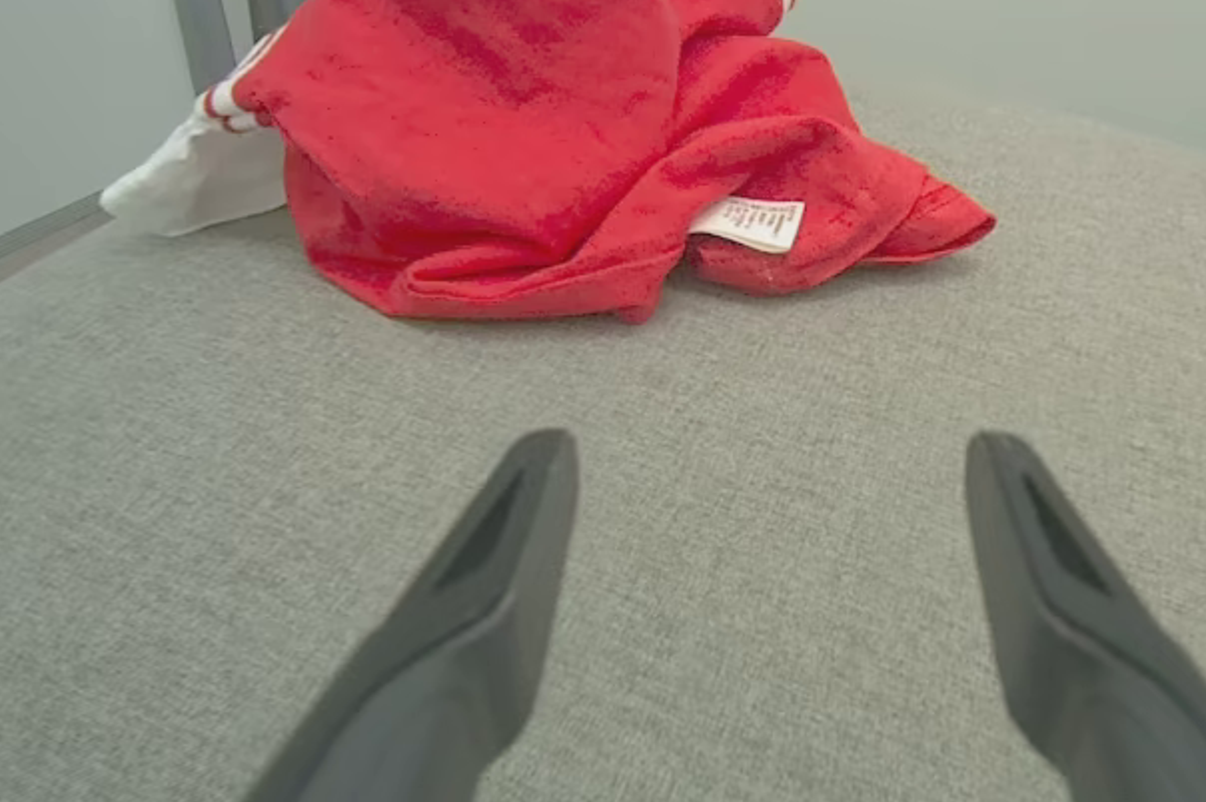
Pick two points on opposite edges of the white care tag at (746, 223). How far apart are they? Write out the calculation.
True span ~ 2.8 cm
Opposite edges: (698, 219), (797, 228)
Apparent span = sqrt((797 - 698)**2 + (228 - 219)**2) = 99 px
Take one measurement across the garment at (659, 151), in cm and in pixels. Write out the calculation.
True span ~ 19.5 cm
Opposite edges: (295, 17), (939, 255)
Apparent span = sqrt((939 - 295)**2 + (255 - 17)**2) = 687 px
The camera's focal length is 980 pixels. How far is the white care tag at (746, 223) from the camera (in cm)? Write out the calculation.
Distance = focal length * true span / apparent span = 980 * 2.8 / 99 = 27.7 cm
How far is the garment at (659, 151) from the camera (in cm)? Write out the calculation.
Distance = focal length * true span / apparent span = 980 * 19.5 / 687 = 27.8 cm
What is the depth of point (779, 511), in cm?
22.7
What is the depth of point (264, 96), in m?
0.26
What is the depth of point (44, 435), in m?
0.22
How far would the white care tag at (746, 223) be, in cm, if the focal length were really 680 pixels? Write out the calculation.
Distance = focal length * true span / apparent span = 680 * 2.8 / 99 = 19.2 cm
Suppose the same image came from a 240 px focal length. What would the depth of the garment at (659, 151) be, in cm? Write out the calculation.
Distance = focal length * true span / apparent span = 240 * 19.5 / 687 = 6.8 cm
